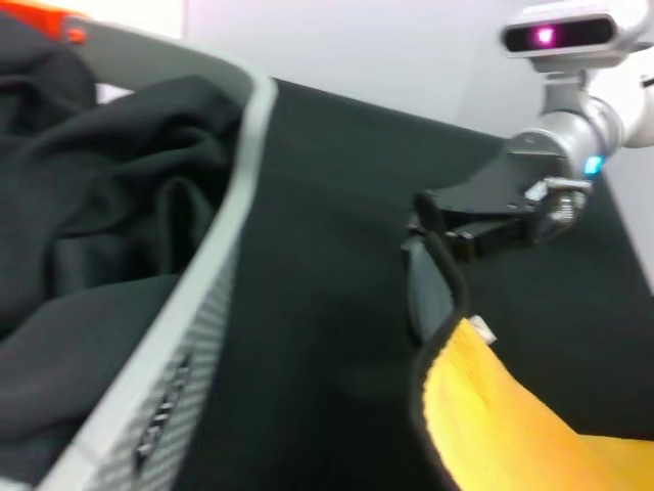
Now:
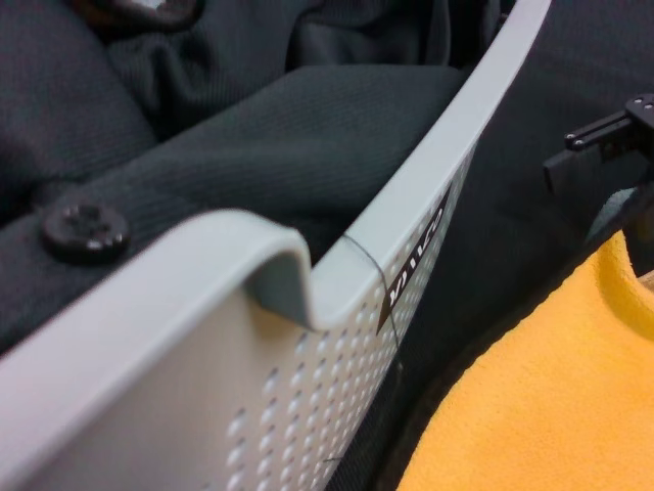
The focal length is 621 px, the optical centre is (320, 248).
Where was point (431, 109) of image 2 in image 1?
[149, 318]
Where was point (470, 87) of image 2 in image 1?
[177, 296]
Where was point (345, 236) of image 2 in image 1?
[73, 442]
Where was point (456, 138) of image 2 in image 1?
[162, 343]
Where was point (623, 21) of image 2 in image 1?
[364, 144]
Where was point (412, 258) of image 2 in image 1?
[158, 413]
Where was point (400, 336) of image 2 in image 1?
[171, 462]
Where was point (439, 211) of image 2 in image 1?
[181, 368]
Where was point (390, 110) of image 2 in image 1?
[116, 327]
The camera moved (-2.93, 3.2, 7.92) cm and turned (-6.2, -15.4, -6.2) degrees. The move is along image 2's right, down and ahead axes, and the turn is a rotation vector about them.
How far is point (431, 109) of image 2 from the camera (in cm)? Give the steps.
Match in image 1: (149, 318)
Lens distortion: small
Corrected for the turn = (149, 318) rotated by (6.2, 15.4, 6.2) degrees = (318, 240)
Disparity in y = 240 - 109 = 131 px
Pixels from centre = 240 - 248 = -8 px
Depth = (focal length * move down - pixels from centre * move ahead) / disparity = (621 * 3.2 - (-8) * 7.92) / 131 = (1987.2 - (-63.36)) / 131 = 2050.56 / 131 = 15.7 cm
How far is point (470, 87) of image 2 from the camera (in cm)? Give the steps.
Match in image 1: (177, 296)
Lens distortion: small
Corrected for the turn = (177, 296) rotated by (6.2, 15.4, 6.2) degrees = (346, 222)
Disparity in y = 222 - 87 = 135 px
Pixels from centre = 222 - 248 = -26 px
Depth = (focal length * move down - pixels from centre * move ahead) / disparity = (621 * 3.2 - (-26) * 7.92) / 135 = (1987.2 - (-205.92)) / 135 = 2193.12 / 135 = 16.2 cm
